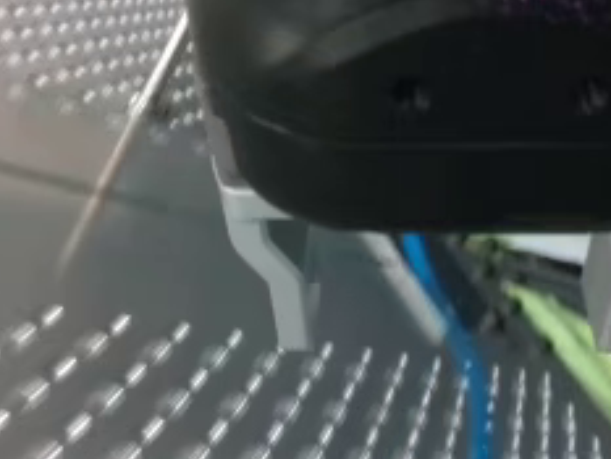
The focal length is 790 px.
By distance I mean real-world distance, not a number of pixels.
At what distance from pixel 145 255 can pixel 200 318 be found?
3.1 cm

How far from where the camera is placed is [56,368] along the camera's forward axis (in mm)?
218

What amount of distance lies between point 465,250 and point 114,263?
0.782 feet

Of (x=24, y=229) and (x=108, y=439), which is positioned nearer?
(x=108, y=439)

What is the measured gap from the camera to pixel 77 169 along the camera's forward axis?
0.304 meters

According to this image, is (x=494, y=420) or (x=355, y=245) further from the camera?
(x=355, y=245)

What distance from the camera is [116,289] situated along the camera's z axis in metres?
0.258

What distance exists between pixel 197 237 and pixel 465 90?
0.234 m

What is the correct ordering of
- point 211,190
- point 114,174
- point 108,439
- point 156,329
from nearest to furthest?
1. point 108,439
2. point 156,329
3. point 114,174
4. point 211,190

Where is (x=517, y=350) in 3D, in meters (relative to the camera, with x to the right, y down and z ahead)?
(0.104, 0.059, 0.381)

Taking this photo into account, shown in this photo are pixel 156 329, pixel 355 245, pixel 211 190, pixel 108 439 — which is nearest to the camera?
pixel 108 439

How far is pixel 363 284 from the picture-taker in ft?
1.151

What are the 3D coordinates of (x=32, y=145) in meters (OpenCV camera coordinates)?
(-0.096, -0.029, 0.302)

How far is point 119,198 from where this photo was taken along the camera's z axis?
304 millimetres

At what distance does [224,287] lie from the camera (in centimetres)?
29.0

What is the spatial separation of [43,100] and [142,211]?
0.220 feet

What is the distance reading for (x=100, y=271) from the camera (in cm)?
26.2

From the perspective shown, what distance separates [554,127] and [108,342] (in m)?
0.178

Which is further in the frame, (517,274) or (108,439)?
(517,274)

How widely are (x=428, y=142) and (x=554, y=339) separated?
0.357 meters

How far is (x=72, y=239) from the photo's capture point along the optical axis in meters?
0.267

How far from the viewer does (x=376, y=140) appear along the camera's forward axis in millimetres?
88

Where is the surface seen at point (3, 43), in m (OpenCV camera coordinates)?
(-0.123, -0.076, 0.354)
